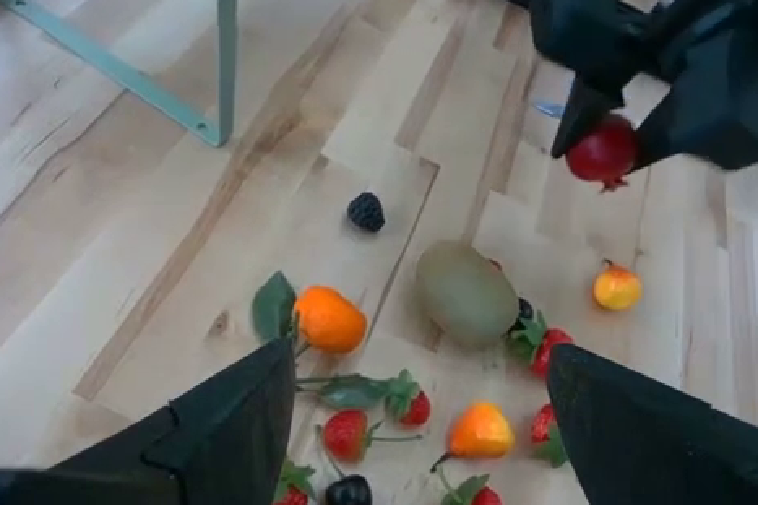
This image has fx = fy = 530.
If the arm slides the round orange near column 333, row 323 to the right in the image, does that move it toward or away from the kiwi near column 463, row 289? Toward
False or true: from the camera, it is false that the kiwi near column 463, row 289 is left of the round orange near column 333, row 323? True
